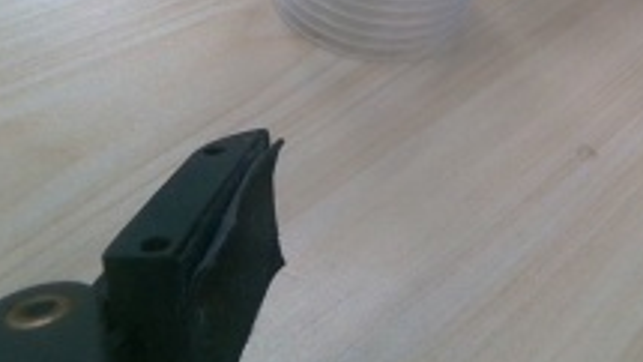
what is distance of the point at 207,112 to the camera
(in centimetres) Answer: 19.1cm
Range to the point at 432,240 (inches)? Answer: 6.9in
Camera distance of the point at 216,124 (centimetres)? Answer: 18.9cm
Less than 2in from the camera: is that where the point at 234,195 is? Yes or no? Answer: no
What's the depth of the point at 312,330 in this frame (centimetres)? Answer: 15.7cm
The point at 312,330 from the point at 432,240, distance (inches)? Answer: 1.6in
